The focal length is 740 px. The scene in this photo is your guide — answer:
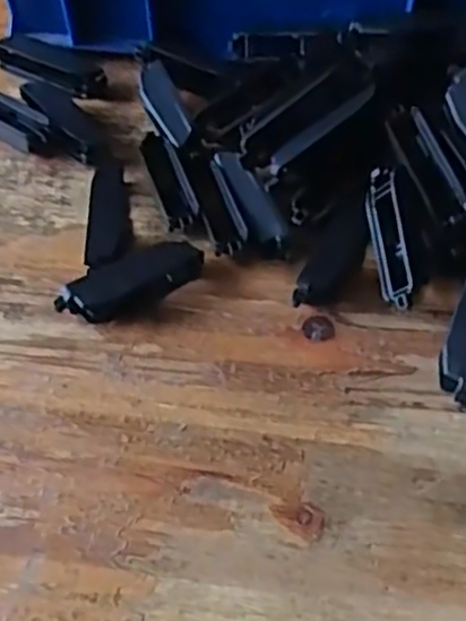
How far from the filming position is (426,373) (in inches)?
13.89

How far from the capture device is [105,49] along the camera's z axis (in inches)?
18.58

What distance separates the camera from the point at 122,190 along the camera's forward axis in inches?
16.19

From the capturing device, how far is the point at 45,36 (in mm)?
469

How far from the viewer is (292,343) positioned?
1.186 feet

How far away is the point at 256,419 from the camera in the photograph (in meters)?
0.339

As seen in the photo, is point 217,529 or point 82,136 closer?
point 217,529

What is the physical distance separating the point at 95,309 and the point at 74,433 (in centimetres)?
6.3

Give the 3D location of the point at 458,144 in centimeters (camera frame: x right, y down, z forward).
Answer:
(11.2, -8.1, 38.3)

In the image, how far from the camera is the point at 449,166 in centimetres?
37.9

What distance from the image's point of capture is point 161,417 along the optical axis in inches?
13.37

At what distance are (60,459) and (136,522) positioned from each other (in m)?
0.047

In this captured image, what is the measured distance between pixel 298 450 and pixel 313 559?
50 millimetres

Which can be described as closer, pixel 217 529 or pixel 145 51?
pixel 217 529

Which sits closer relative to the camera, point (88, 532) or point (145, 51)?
point (88, 532)

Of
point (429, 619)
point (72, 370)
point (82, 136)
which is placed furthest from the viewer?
point (82, 136)

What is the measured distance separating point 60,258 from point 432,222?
0.189 m

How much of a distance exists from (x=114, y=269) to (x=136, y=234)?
3.3 centimetres

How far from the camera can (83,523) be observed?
0.310 m

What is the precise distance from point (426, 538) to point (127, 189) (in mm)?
243

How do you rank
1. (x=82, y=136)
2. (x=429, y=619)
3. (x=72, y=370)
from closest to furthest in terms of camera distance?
(x=429, y=619)
(x=72, y=370)
(x=82, y=136)

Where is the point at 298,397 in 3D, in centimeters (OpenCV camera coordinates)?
(3.1, 4.2, 34.5)

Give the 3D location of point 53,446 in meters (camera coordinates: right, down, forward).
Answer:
(-0.082, 0.063, 0.331)
